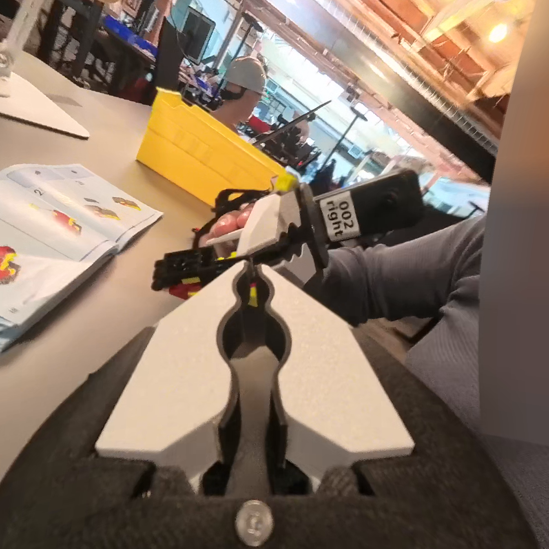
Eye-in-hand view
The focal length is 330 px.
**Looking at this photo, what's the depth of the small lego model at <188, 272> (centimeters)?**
Depth: 14.5 cm.

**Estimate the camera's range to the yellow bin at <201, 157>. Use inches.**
19.8 in or so.

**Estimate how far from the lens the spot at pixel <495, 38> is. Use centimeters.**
471.3 cm from the camera.

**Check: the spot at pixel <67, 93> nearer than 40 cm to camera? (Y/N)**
N

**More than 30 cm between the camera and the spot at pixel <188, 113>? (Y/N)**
Y

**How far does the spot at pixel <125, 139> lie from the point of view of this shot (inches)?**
Close to 21.9 in.

